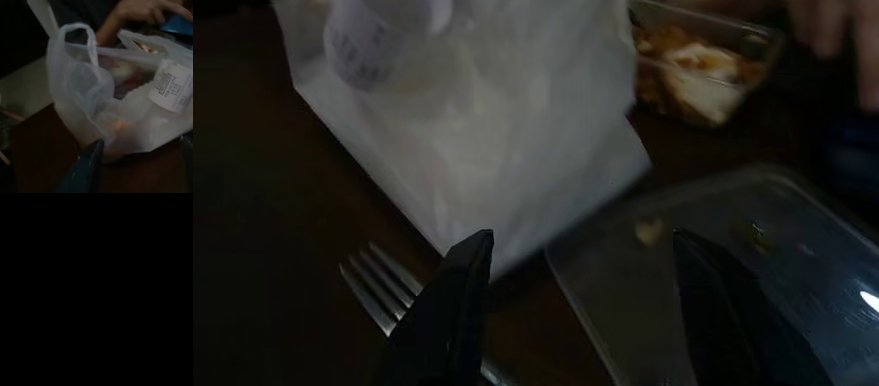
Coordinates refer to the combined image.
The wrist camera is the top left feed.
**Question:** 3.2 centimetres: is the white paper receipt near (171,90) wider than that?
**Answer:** Yes.

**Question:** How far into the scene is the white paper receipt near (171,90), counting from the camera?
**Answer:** 25.2 centimetres.

